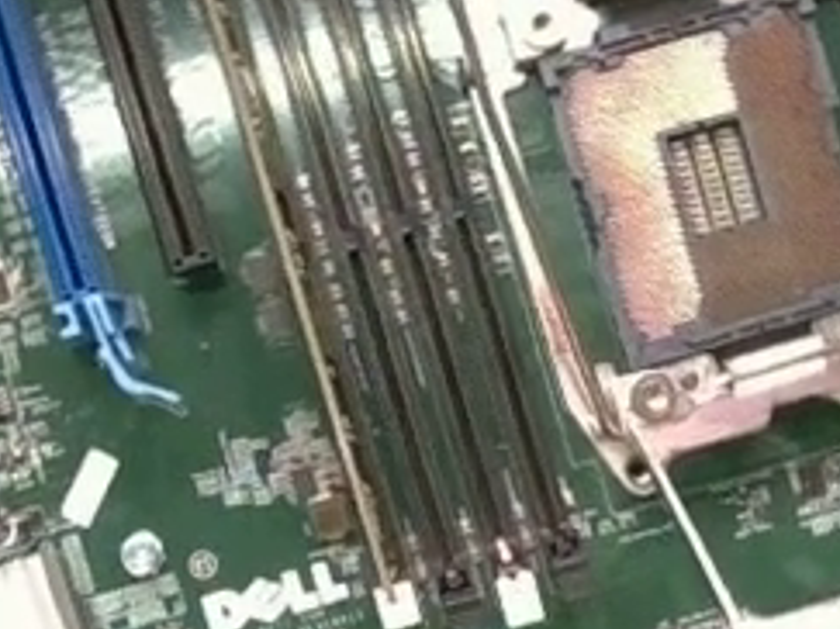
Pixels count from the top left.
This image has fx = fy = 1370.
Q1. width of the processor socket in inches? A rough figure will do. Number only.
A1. 2

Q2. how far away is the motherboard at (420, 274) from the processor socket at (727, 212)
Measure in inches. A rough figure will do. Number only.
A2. 2

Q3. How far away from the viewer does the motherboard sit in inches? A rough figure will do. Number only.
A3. 10

